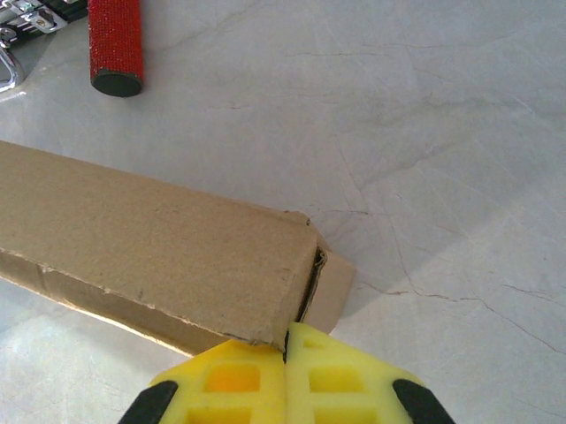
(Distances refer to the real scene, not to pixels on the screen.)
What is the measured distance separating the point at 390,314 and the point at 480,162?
0.356 ft

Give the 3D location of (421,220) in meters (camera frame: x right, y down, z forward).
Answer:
(0.089, 0.005, 0.217)

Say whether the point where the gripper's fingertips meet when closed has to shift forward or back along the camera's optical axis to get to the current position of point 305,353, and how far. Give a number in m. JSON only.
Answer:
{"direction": "back", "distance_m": 0.019}

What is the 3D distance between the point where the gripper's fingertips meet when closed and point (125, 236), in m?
0.05

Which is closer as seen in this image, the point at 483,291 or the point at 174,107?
the point at 483,291

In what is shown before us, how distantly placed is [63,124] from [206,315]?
0.31m

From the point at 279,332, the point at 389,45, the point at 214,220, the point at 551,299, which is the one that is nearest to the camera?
the point at 279,332

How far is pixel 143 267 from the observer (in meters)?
0.09

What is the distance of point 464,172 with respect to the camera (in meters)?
0.21

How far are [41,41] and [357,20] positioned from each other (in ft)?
0.99

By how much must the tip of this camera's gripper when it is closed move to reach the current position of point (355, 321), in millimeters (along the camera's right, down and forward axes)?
(47, 34, 129)

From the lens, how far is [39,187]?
118 mm

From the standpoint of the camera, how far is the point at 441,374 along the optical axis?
204 millimetres

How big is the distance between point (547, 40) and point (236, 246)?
0.24 metres

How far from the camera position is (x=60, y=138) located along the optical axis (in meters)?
0.31

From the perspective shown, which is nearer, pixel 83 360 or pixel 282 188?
pixel 282 188

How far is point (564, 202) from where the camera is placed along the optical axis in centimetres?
19.7

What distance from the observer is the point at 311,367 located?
0.229ft

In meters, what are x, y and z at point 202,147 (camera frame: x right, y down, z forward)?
(-0.060, -0.051, 0.269)

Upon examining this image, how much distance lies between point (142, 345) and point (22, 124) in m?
0.24

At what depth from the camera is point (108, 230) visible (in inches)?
4.02

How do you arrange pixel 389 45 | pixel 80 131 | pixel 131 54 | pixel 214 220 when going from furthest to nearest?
pixel 80 131 → pixel 131 54 → pixel 389 45 → pixel 214 220

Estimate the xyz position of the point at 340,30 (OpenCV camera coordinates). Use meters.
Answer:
(0.044, -0.132, 0.249)

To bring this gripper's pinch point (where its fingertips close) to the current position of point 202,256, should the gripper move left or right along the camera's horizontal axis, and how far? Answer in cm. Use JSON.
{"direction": "left", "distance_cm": 2.2}

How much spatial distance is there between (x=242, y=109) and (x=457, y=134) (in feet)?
0.49

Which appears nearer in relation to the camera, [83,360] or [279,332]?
[279,332]

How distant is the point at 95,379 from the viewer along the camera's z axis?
0.27 metres
